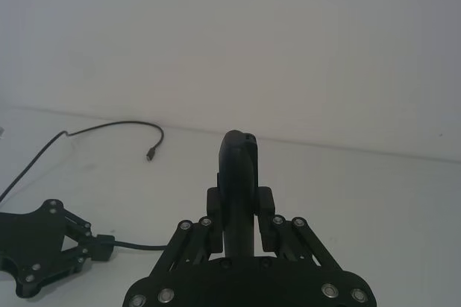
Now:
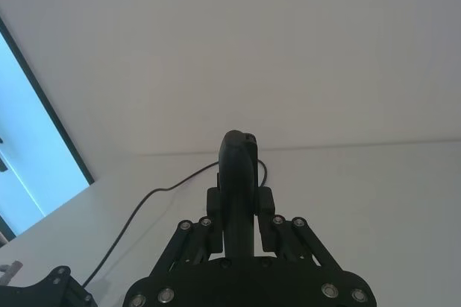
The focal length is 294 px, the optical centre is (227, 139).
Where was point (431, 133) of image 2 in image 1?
[304, 135]
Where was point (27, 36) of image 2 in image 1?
out of view
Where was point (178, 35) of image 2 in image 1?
out of view
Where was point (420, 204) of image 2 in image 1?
[282, 184]
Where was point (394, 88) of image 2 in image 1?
[284, 90]
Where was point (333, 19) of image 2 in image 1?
[249, 15]
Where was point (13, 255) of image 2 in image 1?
out of view
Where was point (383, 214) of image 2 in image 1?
hidden
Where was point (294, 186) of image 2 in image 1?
[183, 157]
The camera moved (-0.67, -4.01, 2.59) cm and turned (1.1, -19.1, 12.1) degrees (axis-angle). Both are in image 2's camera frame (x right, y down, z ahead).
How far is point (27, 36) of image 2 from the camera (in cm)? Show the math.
In image 1: out of view, so can't triangulate
Estimated depth ~ 80.3 cm
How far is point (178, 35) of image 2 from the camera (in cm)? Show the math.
In image 1: out of view, so can't triangulate
Estimated depth ~ 59.3 cm
